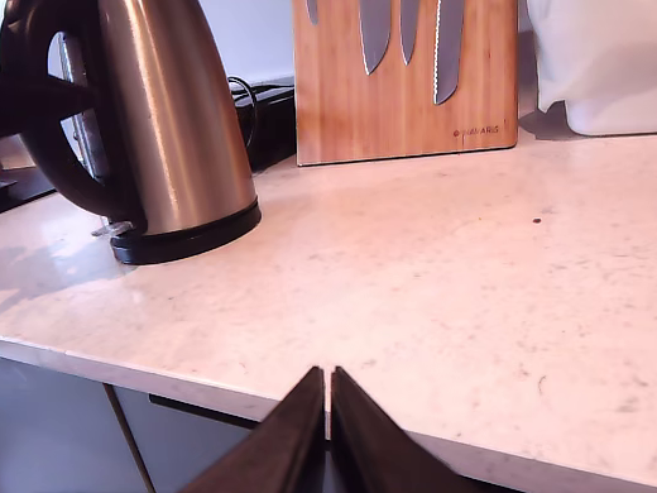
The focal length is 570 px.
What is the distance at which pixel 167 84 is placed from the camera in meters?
0.481

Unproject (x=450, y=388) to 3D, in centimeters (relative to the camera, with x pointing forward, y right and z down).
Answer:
(26.5, 5.6, 6.6)

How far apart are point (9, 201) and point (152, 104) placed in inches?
27.08

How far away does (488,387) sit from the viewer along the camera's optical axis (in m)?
0.260

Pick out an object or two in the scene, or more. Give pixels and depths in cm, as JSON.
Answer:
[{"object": "kettle", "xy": [164, 109], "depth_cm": 48.4}, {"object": "knife block", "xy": [404, 60], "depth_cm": 68.2}, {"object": "table", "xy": [512, 286], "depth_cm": 34.2}]

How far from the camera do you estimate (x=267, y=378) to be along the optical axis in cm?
30.3

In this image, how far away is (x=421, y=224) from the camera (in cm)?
47.0

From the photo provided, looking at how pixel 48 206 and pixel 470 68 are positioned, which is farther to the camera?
pixel 48 206

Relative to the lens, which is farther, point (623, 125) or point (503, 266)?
point (623, 125)

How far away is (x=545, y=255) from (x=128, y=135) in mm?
341

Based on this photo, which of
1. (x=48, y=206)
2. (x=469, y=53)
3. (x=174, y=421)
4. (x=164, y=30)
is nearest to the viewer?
(x=174, y=421)

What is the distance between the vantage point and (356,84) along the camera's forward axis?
71.8 cm

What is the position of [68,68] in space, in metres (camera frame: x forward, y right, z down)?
(0.466, -0.210, -0.143)

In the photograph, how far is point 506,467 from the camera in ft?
0.739

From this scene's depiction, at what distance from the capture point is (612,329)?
282 millimetres

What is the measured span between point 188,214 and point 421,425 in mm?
330

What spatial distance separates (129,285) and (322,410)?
16.11 inches

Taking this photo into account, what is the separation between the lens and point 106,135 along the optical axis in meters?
0.480
